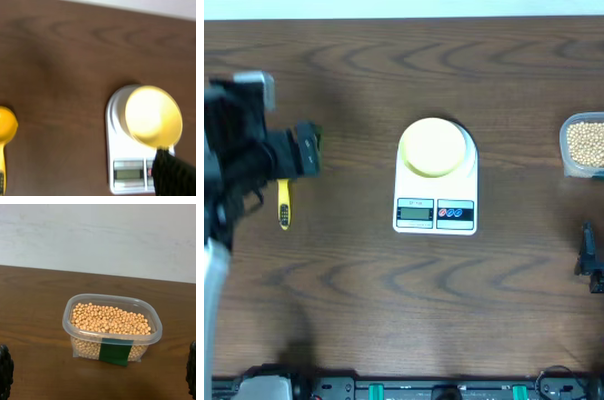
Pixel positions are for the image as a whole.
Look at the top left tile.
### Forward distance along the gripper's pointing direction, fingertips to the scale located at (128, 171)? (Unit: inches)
7.0 in

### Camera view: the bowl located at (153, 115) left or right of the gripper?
right

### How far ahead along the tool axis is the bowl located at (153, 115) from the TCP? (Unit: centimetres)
25.1 cm

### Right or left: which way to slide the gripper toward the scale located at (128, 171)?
right

